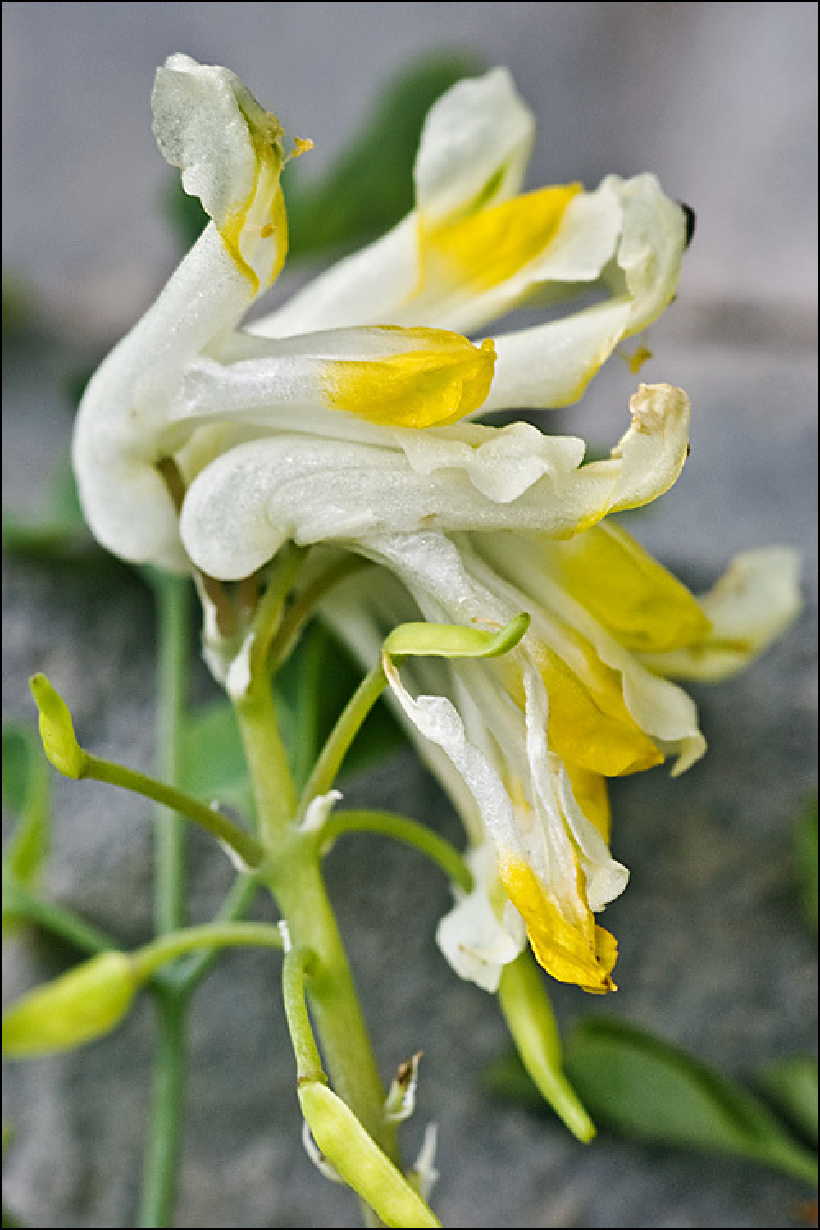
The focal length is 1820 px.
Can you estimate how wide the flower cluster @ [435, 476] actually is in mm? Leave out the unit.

19

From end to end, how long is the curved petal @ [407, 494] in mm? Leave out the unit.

16

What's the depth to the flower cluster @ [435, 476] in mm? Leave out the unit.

56

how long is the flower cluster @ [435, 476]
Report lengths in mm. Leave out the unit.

31

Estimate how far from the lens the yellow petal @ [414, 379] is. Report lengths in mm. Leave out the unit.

54

